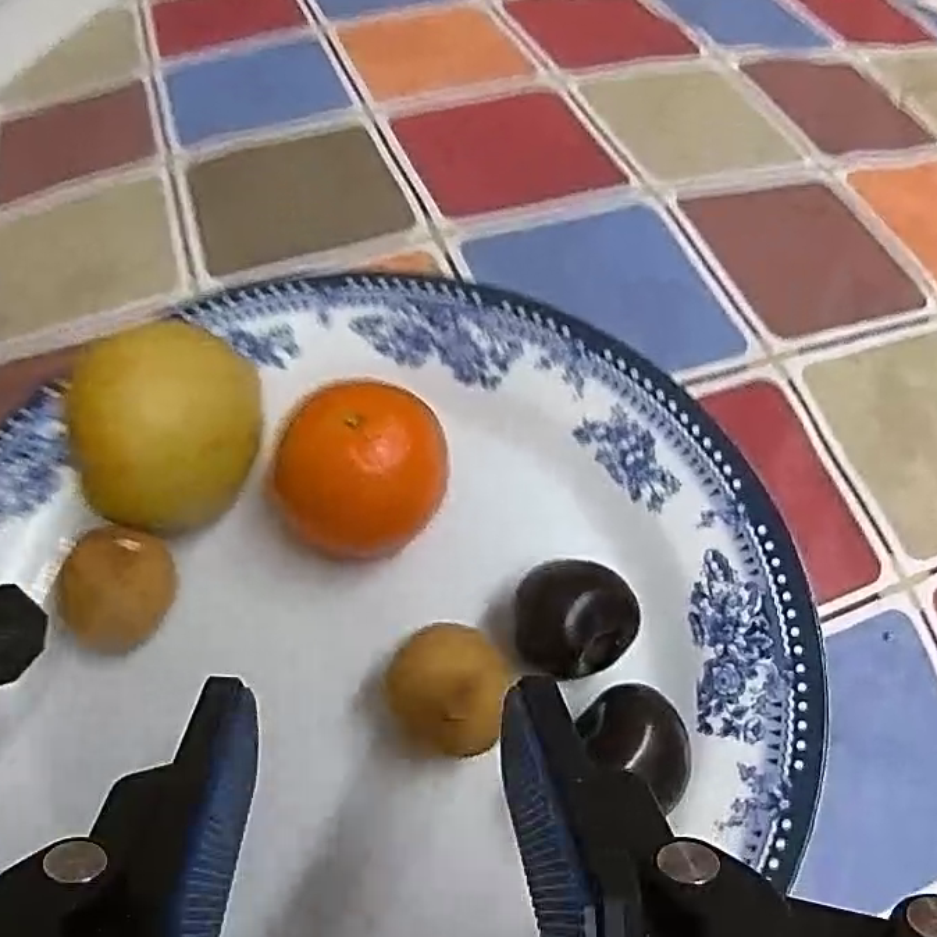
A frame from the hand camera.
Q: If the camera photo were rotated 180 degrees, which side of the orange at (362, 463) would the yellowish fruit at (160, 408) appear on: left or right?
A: right
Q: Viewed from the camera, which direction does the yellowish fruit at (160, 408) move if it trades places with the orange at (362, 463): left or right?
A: right
